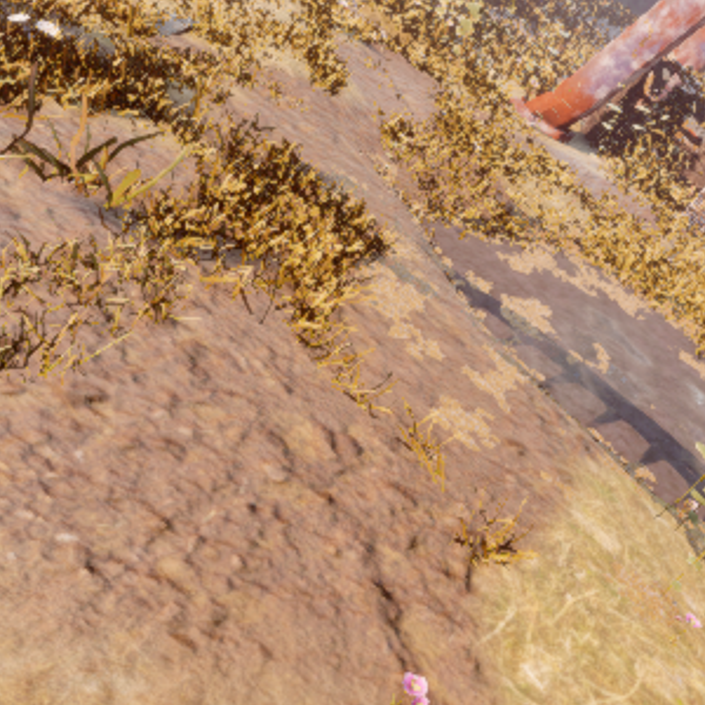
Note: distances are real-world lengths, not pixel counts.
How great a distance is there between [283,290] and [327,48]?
1069 cm

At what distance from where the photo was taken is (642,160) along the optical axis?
26.0 m

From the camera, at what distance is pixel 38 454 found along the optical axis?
17.8 feet

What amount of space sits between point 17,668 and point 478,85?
846 inches

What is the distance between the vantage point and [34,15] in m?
11.5

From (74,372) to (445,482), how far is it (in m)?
3.27

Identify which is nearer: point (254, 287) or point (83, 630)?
point (83, 630)

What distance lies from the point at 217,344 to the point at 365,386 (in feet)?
4.96

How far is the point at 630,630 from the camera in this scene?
641cm

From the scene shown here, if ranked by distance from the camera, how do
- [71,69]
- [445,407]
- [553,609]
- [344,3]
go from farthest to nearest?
[344,3], [71,69], [445,407], [553,609]

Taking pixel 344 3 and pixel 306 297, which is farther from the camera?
pixel 344 3

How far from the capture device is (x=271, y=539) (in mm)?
5560

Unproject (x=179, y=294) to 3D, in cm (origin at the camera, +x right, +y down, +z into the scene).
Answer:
(-158, -50, 763)

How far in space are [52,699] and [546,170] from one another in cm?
1759

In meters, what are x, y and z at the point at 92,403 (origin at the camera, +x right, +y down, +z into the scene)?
(-1.87, 0.41, 5.97)

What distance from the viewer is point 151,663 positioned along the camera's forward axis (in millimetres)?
4457

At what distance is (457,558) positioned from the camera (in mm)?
6234

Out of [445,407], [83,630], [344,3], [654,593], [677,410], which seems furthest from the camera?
[344,3]

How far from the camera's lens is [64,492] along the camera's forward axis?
17.3ft

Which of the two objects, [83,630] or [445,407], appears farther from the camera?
[445,407]

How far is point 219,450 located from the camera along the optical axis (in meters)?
6.10

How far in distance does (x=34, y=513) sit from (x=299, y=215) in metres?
5.68

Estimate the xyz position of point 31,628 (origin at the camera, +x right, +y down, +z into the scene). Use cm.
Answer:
(-175, 156, 440)
